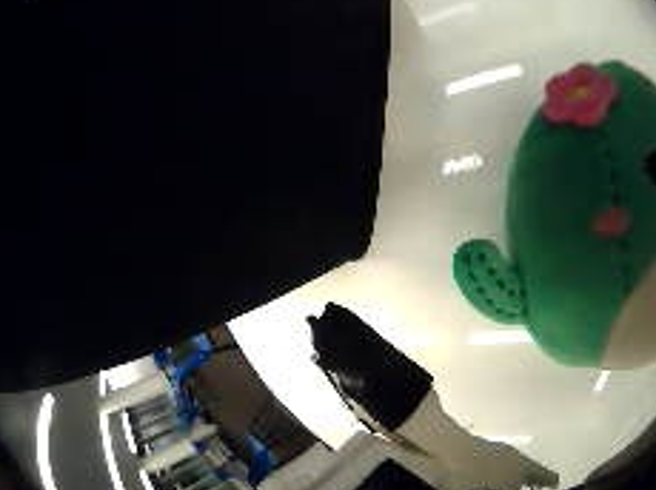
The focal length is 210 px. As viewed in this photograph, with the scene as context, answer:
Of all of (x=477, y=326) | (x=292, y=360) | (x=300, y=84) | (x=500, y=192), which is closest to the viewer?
(x=300, y=84)

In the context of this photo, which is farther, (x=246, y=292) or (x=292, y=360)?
(x=292, y=360)

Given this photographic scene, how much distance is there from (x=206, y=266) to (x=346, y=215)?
0.288 feet

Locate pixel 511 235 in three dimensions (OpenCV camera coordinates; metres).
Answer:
(0.073, -0.002, 0.068)

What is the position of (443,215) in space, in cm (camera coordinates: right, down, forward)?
(7.9, -1.9, 13.4)

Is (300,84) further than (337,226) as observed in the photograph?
No

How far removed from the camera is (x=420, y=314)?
0.16 meters

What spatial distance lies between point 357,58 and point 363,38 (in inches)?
0.75

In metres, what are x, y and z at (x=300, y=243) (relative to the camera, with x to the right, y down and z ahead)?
(-0.014, -0.001, 0.109)

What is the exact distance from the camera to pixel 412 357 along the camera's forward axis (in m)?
0.17

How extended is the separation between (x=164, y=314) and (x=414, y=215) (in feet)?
0.51

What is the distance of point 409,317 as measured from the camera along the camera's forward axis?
0.16 meters

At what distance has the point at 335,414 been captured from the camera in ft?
0.79

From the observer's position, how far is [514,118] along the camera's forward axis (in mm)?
91

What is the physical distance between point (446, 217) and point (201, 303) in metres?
0.15

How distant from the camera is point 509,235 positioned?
71 mm

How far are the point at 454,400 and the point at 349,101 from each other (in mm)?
245

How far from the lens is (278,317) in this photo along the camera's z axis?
0.27 meters

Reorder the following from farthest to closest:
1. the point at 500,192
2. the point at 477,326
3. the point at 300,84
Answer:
1. the point at 477,326
2. the point at 500,192
3. the point at 300,84

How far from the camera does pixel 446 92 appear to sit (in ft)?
0.37

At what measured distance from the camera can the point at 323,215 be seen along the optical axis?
11.8cm

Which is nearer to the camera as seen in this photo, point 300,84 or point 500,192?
point 300,84

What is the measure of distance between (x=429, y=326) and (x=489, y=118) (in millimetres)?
155
